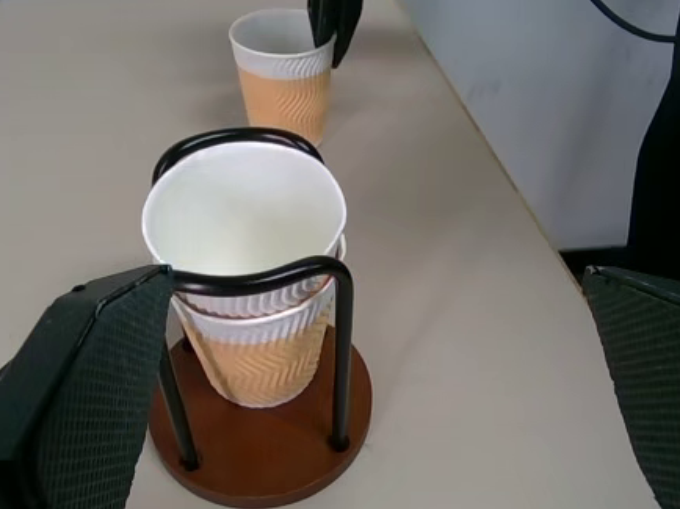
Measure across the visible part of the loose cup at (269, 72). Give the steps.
Actual size ~ 6.2 cm
Edges: (236, 70), (330, 78)
Size in the image = sqrt((330 - 236)**2 + (78 - 70)**2) = 94 px
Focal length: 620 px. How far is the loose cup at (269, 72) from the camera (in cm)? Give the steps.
Distance = focal length * actual size / size in the image = 620 * 6.2 / 94 = 40.9 cm
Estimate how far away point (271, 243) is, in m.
0.265
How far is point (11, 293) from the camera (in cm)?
33.9
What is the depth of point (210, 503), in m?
0.253
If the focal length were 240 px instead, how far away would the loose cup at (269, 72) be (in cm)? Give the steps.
Distance = focal length * actual size / size in the image = 240 * 6.2 / 94 = 15.8 cm
